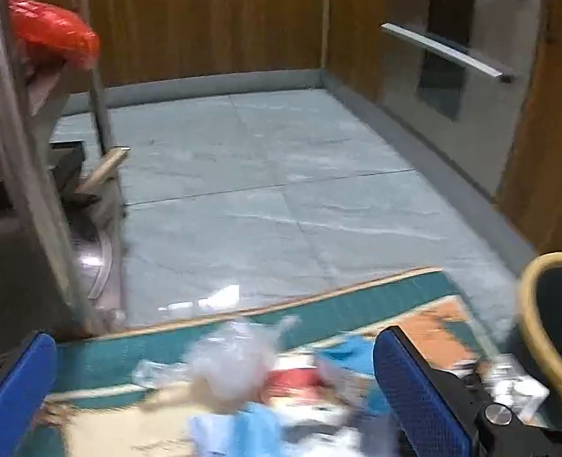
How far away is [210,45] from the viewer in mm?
1447

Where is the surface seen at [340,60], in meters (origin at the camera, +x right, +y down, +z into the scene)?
(0.258, -0.667, 1.483)

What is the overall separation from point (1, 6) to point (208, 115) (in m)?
1.282

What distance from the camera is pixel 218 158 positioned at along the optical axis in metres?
1.163

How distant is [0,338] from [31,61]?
0.321 metres

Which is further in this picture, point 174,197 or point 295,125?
point 295,125

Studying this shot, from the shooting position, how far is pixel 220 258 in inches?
32.35

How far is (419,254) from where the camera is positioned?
869 mm

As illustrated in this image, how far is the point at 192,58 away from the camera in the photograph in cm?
146.0

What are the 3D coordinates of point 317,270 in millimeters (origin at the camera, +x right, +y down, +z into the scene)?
(76, 86, 811)

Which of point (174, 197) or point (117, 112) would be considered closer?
point (174, 197)

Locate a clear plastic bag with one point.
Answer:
[232, 359]

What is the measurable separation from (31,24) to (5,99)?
0.583ft

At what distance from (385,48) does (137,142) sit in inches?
34.76

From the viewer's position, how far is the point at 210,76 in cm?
152.7

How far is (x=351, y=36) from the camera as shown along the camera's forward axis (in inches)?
53.08

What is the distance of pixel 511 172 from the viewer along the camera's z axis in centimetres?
77.7

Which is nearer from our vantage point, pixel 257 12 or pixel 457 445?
pixel 457 445
